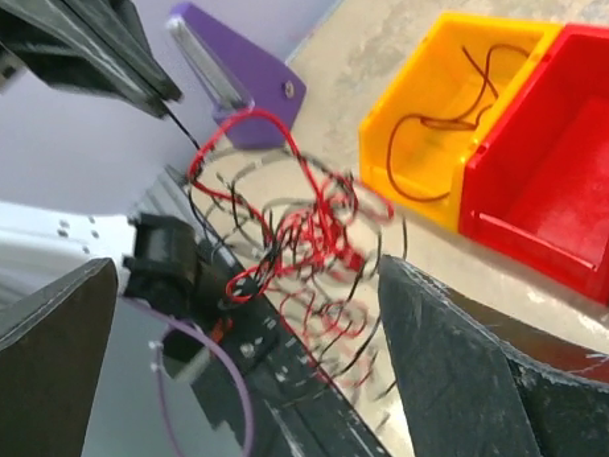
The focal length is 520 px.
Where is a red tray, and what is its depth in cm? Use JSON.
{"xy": [562, 178], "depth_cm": 42.6}
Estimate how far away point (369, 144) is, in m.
0.50
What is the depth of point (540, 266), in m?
0.38
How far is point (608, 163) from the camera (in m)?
0.41
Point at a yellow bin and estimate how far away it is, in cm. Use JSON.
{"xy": [420, 132], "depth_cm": 52.7}
